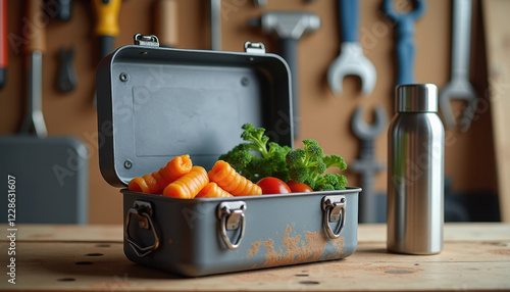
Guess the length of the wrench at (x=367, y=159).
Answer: about 7.4 in
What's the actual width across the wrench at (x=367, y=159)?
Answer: about 2.1 in
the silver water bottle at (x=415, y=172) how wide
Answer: about 2.2 in
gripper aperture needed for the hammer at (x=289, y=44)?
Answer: about 4.4 in
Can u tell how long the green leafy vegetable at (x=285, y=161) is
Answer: about 5.3 in
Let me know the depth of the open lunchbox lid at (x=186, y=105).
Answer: about 38.8 in
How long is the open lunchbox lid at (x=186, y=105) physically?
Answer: about 8.5 in
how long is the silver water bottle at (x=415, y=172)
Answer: about 6.9 in
